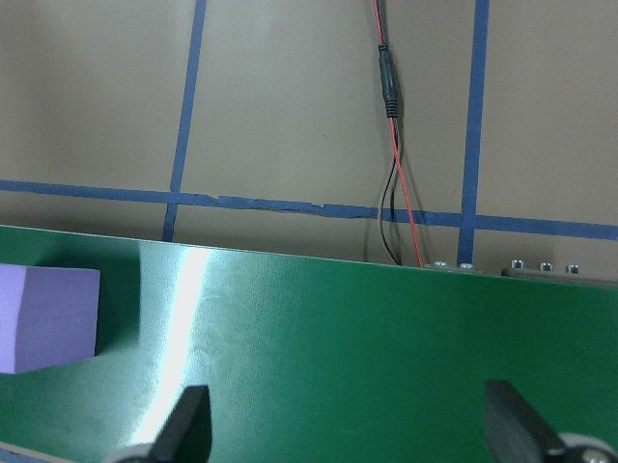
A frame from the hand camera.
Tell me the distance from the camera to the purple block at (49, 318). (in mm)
265

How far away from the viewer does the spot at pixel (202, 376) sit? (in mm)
277

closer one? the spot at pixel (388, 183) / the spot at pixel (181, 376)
spot at pixel (181, 376)

